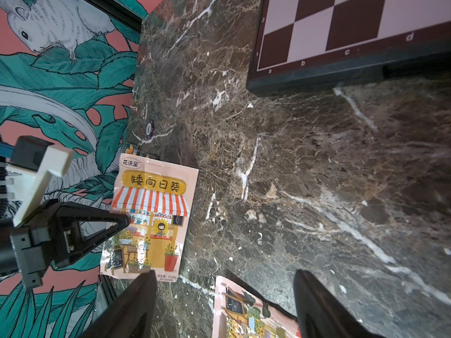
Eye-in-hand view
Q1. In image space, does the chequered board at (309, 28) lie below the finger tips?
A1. No

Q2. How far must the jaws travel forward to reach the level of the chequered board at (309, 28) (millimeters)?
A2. 126 mm

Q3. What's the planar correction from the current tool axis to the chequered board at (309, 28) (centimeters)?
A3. Right 7.1 cm and up 11.8 cm

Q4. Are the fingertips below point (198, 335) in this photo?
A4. No

